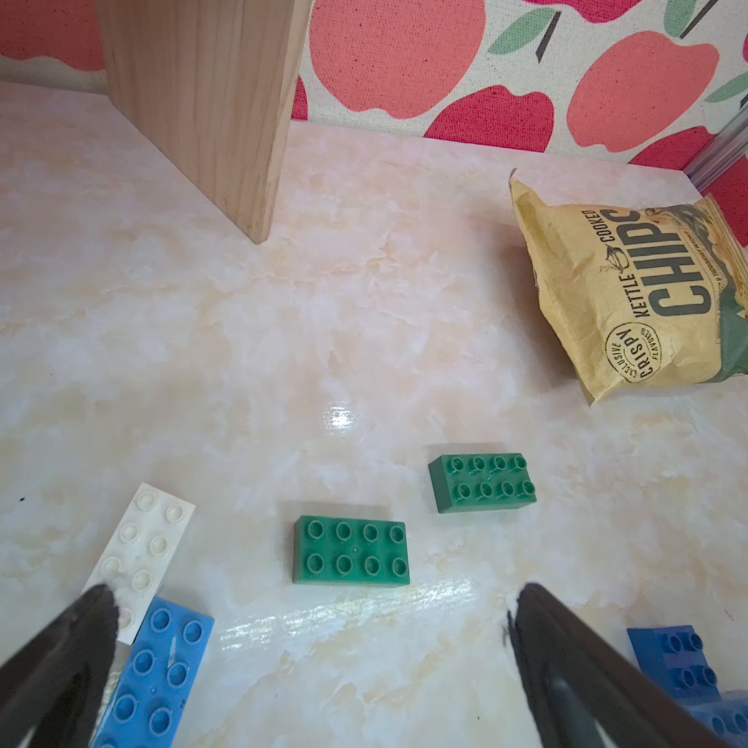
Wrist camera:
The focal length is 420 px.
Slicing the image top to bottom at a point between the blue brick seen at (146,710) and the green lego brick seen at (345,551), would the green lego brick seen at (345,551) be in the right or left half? right
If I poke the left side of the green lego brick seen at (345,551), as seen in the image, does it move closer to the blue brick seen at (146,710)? no
